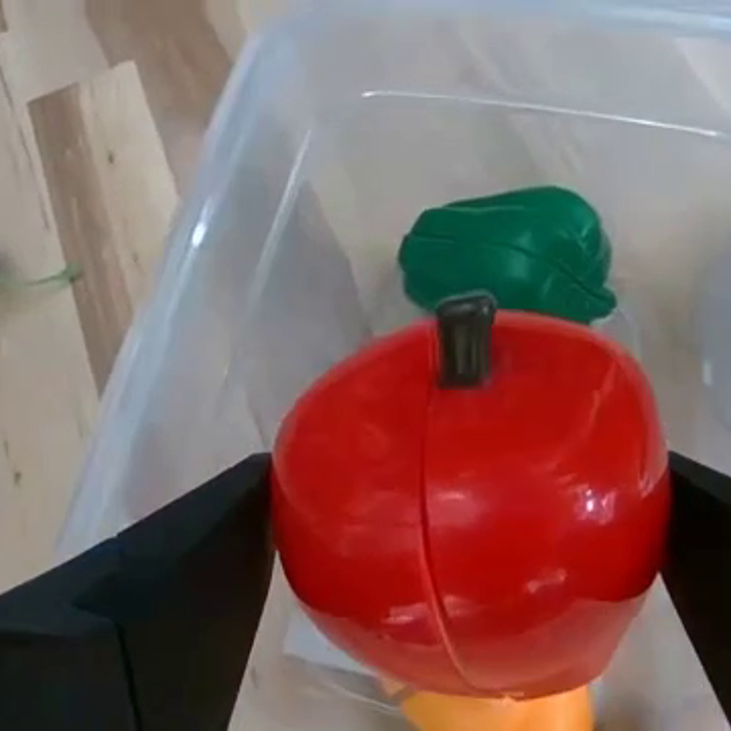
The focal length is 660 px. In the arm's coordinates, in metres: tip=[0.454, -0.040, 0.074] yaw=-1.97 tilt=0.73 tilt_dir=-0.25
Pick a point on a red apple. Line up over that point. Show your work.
Red apple: pixel (459, 498)
Spot straight below the gripper: (470, 478)
Error right in the image ≈ 0.000 m
Error up in the image ≈ -0.009 m
Image right, in the arm's axes = (cos(yaw), sin(yaw)) = (cos(-1.97), sin(-1.97)) = (-0.389, -0.921)
Image up, in the arm's axes = (-sin(yaw), cos(yaw)) = (0.921, -0.389)
Move = error right × image right + error up × image up = 0.000 × (-0.389, -0.921) + (-0.009) × (0.921, -0.389) = (-0.008, 0.004) m
Target = tip + move = (0.454, -0.040) + (-0.008, 0.004) = (0.446, -0.036) m
Distance to move = √((-0.008)² + 0.004²) = 0.009 m
Lined up before the move (within 0.02 m)? 0.009 < 0.02, so yes
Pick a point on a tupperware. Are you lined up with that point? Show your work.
Tupperware: pixel (252, 183)
Spot straight below the gripper: (470, 478)
Error right in the image ≈ -0.073 m
Error up in the image ≈ 0.117 m
Image right, in the arm's axes = (cos(yaw), sin(yaw)) = (cos(-1.97), sin(-1.97)) = (-0.389, -0.921)
Image up, in the arm's axes = (-sin(yaw), cos(yaw)) = (0.921, -0.389)
Move = error right × image right + error up × image up = -0.073 × (-0.389, -0.921) + 0.117 × (0.921, -0.389) = (0.136, 0.022) m
Target = tip + move = (0.454, -0.040) + (0.136, 0.022) = (0.590, -0.018) m
Distance to move = √(0.136² + 0.022²) = 0.138 m
Lined up (within 0.02 m)? 0.138 ≥ 0.02, so no
